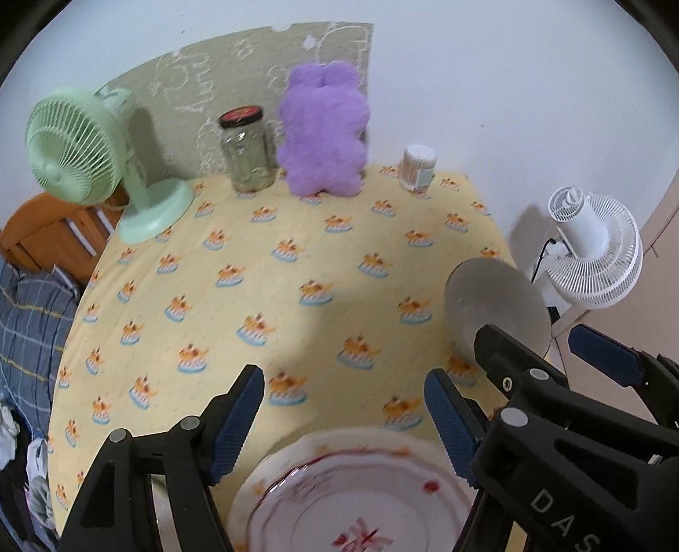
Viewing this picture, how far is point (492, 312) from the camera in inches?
10.21

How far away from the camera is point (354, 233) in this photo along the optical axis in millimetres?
370

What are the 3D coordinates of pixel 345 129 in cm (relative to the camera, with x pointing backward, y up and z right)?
(-34.7, 21.0, 0.8)

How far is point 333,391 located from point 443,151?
472 millimetres

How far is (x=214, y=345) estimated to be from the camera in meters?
0.27

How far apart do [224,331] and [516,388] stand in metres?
0.28

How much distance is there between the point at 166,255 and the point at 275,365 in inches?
9.94

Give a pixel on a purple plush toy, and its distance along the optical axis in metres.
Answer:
[324,132], 0.345 metres

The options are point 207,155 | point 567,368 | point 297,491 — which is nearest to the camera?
point 297,491

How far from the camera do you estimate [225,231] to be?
14.78 inches

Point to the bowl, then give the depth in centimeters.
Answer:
(494, 299), 25.9 centimeters

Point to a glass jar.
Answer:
(247, 154)

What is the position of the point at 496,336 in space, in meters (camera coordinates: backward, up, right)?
(-0.093, -0.023, 0.063)

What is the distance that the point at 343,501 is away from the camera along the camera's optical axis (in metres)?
0.16

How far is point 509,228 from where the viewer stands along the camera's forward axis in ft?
2.04

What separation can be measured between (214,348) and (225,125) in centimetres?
31.3

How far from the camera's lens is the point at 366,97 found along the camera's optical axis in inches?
15.26

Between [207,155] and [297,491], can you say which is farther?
[207,155]

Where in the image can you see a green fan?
[80, 158]

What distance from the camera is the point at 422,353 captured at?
267mm

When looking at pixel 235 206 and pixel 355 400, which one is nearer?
pixel 355 400

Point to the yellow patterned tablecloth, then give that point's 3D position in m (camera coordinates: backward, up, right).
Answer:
[296, 277], at (-0.325, -0.002, -0.052)
